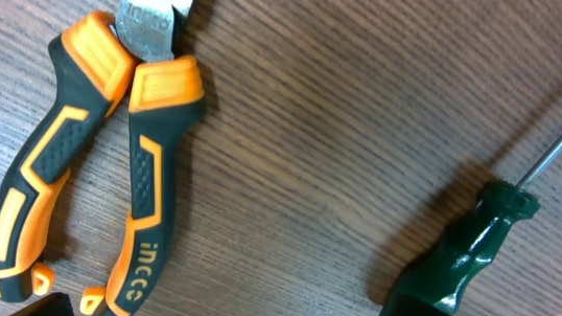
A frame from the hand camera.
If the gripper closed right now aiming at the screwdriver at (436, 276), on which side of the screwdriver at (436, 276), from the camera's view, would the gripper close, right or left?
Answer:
left
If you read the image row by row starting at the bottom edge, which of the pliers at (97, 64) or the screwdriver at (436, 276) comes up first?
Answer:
the screwdriver
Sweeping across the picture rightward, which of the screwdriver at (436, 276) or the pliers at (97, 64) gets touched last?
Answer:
the screwdriver
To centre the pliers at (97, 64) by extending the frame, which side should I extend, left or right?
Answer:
left
